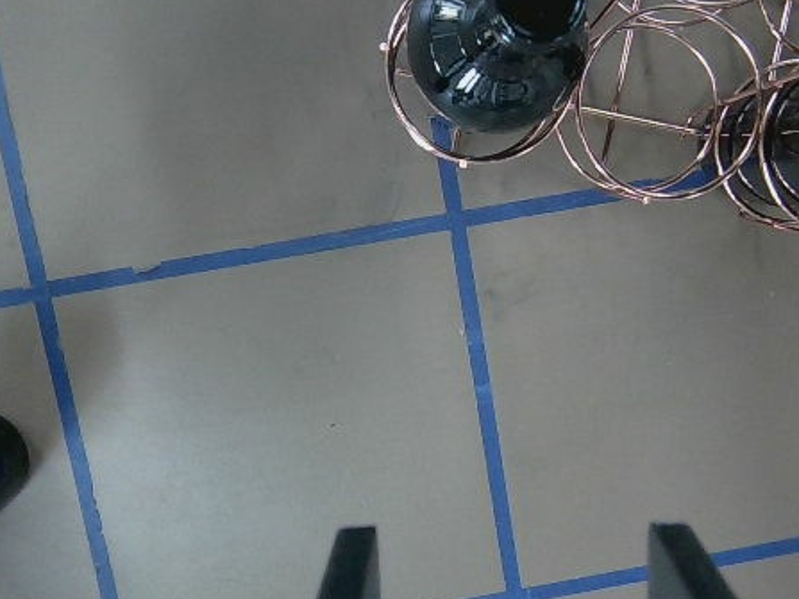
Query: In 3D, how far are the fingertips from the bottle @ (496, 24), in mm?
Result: 143 millimetres
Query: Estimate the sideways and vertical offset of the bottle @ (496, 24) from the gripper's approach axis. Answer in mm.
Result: 1 millimetre to the right; 116 millimetres up
